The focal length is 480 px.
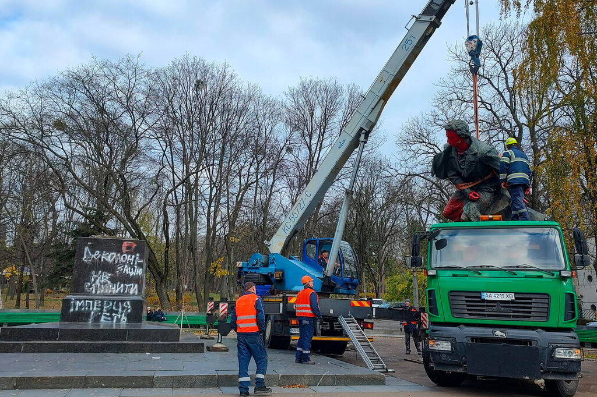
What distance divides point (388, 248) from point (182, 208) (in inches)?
845

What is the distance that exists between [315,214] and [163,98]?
1194 cm

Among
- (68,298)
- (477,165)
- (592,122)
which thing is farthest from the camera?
(592,122)

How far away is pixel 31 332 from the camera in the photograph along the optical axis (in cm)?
1060

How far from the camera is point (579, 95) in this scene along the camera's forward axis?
1553 centimetres

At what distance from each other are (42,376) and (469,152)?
8472mm

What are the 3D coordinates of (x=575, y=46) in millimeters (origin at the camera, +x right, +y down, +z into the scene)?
(8666, -4760, 14806)

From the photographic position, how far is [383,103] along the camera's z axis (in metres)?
13.3

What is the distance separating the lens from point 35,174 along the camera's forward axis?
28142mm

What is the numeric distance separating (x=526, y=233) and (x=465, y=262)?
1148mm

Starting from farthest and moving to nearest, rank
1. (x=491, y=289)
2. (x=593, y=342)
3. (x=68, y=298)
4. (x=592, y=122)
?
(x=593, y=342) → (x=592, y=122) → (x=68, y=298) → (x=491, y=289)

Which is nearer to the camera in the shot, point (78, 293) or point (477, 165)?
point (477, 165)

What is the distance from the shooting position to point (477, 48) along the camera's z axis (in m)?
11.7

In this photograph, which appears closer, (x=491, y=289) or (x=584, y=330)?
(x=491, y=289)

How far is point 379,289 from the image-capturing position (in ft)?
132

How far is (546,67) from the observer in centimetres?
1618

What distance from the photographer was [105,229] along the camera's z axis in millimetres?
28262

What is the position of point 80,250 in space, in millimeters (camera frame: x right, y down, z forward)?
(-6087, 1435, 13308)

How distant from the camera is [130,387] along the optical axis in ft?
25.3

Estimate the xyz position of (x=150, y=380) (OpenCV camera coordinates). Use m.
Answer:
(-2.38, 2.93, 7.75)

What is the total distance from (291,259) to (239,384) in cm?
697

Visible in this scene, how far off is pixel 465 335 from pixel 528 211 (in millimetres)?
2936

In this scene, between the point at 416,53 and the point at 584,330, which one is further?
the point at 584,330
